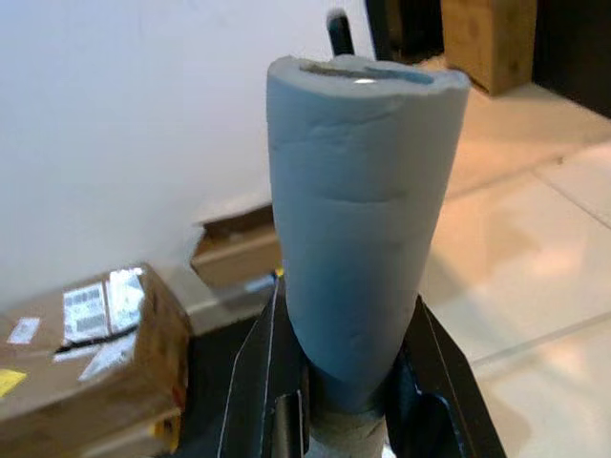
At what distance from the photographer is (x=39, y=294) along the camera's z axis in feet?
3.154

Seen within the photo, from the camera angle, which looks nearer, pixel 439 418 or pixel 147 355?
pixel 439 418

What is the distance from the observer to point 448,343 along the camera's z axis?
72 mm

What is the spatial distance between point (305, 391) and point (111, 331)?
98.0 cm

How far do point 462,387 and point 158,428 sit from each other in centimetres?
97.7

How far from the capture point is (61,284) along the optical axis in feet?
3.151

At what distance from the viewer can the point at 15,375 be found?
2.686 ft

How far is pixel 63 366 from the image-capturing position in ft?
2.694

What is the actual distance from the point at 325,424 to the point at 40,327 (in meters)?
1.063

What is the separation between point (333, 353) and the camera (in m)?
0.063

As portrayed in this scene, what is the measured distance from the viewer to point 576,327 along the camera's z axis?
861 millimetres

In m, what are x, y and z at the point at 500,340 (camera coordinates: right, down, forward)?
(0.451, 0.261, 0.886)

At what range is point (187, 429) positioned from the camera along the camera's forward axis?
93.2 centimetres

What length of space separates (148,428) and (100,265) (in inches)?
15.60

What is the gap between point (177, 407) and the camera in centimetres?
86.0

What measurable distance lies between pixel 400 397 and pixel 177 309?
41.05 inches

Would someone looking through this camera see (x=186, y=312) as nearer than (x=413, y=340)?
No

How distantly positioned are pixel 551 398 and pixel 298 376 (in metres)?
0.937

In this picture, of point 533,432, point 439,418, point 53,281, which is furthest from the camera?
point 53,281

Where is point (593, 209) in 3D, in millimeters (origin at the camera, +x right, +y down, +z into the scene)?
(803, -49, 1069)

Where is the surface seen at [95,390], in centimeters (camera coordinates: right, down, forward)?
(-41.0, 32.2, 75.8)

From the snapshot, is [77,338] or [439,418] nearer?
[439,418]

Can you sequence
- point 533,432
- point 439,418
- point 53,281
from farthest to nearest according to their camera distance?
point 53,281 > point 533,432 > point 439,418
